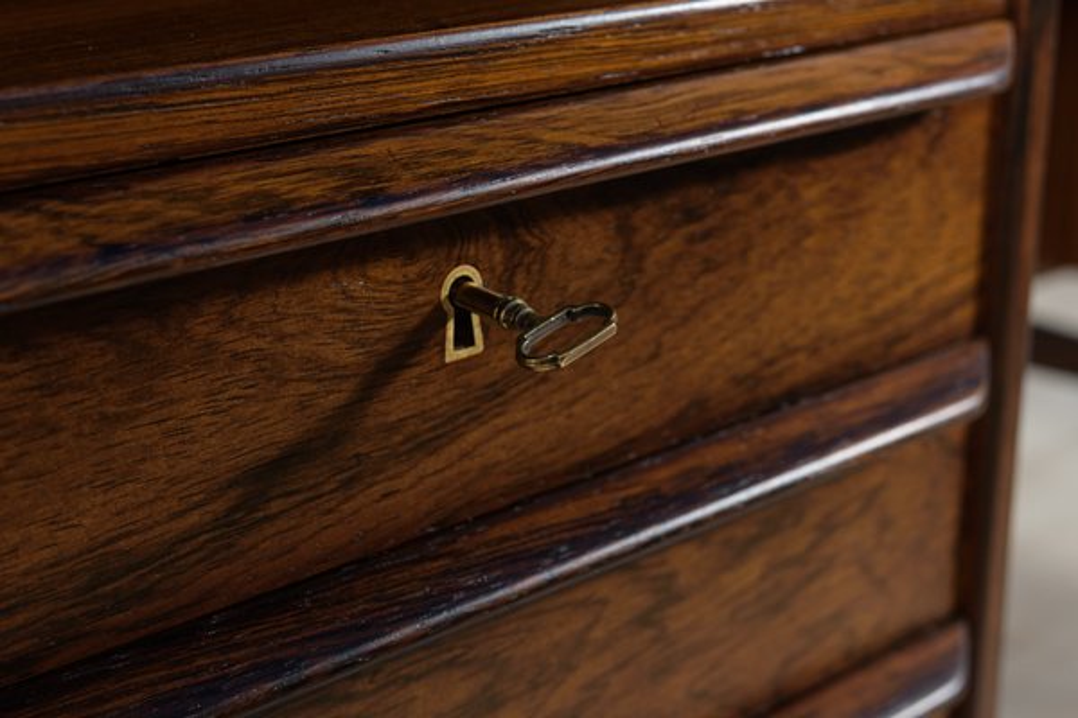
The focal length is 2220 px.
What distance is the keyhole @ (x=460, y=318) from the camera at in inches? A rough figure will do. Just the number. 23
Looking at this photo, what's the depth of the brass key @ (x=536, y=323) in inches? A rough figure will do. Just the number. 23
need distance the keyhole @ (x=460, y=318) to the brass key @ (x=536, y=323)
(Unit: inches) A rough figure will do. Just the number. 1
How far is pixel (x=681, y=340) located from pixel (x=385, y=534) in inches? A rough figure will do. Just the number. 4
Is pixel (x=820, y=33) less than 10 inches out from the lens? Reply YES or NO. NO
